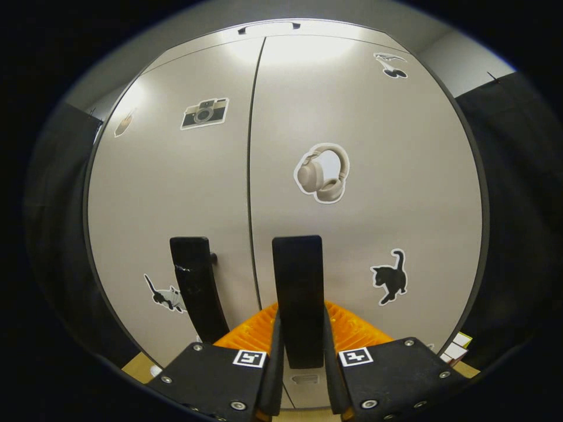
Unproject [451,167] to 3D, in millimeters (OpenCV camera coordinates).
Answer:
(190, -59, 141)

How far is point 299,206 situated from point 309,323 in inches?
4.11

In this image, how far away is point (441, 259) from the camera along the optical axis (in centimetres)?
13.7

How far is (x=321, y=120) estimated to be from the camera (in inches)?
6.21

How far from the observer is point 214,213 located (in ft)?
0.535

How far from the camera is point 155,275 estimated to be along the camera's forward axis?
17.1 cm

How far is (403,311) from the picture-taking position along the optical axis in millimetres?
139

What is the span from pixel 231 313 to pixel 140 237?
143mm

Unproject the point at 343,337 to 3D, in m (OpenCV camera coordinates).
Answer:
(0.033, 0.083, 0.081)

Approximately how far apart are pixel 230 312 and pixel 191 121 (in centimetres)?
23.5

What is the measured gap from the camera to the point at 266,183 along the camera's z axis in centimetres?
15.8

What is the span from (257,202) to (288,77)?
6.70 inches

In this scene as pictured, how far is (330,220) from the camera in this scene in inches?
5.97

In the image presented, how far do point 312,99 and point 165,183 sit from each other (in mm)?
183

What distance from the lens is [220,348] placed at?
0.065 meters

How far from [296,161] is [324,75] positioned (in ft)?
0.449

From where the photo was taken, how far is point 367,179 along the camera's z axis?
15.0 centimetres

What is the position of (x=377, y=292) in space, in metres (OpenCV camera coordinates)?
(0.088, 0.086, 0.143)
